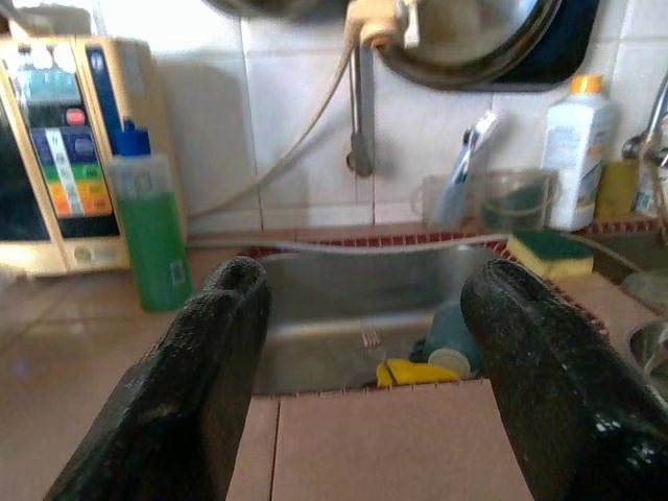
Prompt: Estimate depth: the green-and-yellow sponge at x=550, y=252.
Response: approx. 0.526 m

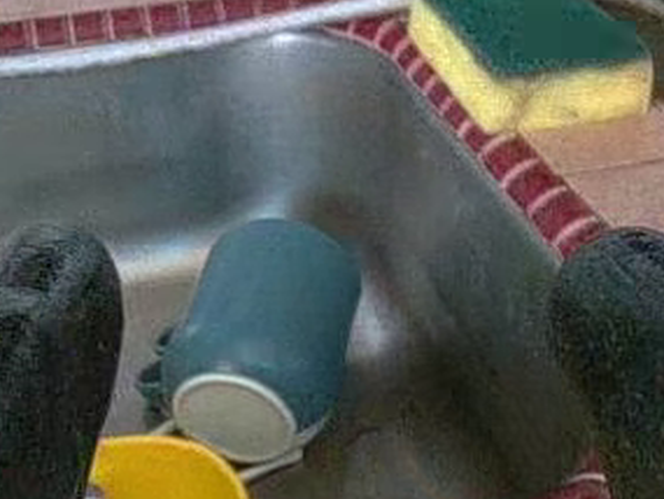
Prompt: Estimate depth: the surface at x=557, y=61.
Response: approx. 0.361 m

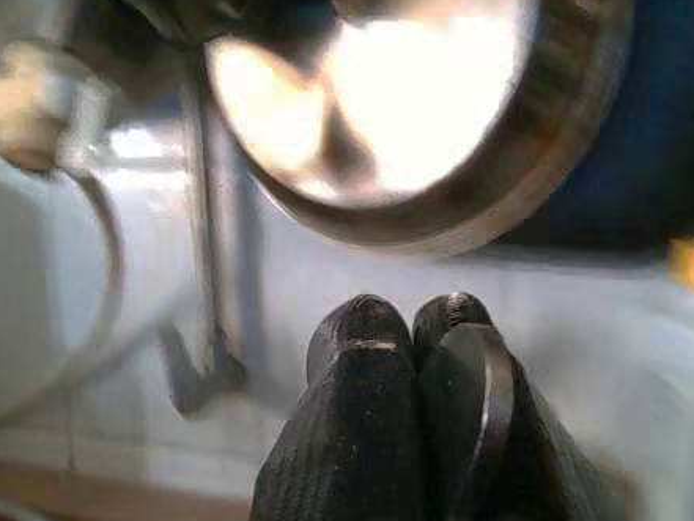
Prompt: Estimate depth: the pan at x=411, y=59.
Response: approx. 0.355 m

